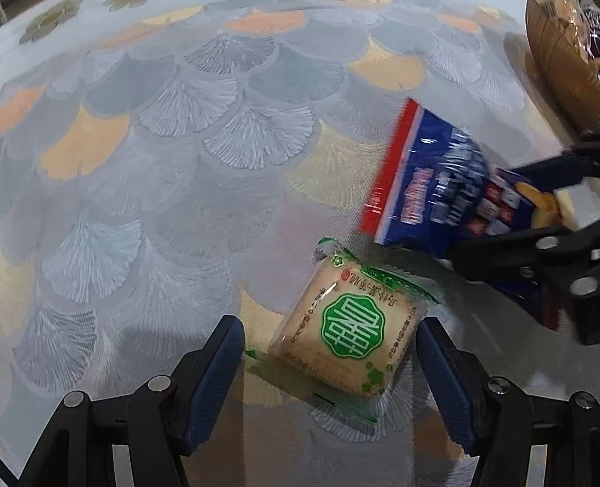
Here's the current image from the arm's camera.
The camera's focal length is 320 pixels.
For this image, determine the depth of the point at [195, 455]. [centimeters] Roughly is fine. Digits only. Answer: 10
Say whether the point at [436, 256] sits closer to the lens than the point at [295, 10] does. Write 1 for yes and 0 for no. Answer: 1
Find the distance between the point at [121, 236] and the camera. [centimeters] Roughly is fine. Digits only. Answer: 13
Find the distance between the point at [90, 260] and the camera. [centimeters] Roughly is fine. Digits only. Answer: 12
